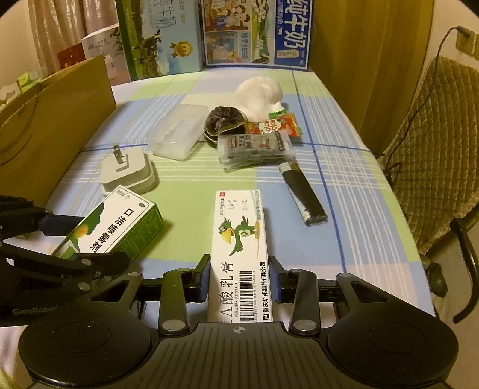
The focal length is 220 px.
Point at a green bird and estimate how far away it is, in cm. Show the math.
Pixel: (243, 230)
Endpoints: (223, 239), (258, 223)
Apparent span = √((258 - 223)² + (239 - 223)²) = 38 px
Physical span ≈ 2.7 cm
Distance = focal length × physical span / apparent span = 220 × 2.7 / 38 = 15.6 cm
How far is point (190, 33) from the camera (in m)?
0.42
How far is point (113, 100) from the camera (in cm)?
38.0
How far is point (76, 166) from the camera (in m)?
0.28
